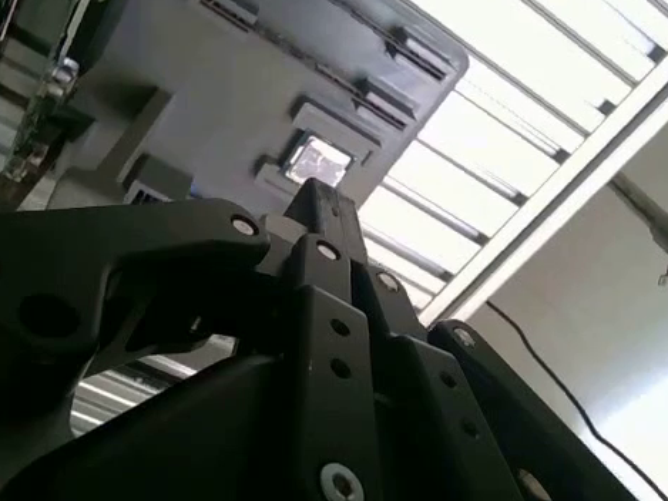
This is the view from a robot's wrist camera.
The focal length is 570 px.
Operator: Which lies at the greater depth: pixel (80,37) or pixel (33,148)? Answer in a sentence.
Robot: Between pixel (80,37) and pixel (33,148), the greater distance from the camera belongs to pixel (33,148).
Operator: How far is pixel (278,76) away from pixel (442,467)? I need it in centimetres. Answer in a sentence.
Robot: The direct distance between pixel (278,76) and pixel (442,467) works out to 29 cm.
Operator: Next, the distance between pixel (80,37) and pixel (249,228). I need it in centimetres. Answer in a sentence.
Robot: From pixel (80,37) to pixel (249,228) it is 19 cm.
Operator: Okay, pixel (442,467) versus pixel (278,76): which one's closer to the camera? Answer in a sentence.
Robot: In this photo, of pixel (442,467) and pixel (278,76), the one closer to the camera is pixel (442,467).
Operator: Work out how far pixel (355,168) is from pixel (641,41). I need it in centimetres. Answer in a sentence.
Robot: The distance separating pixel (355,168) and pixel (641,41) is roughly 19 cm.
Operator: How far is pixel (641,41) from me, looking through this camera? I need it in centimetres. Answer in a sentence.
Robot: Seen from the camera, pixel (641,41) lies at a depth of 34 cm.
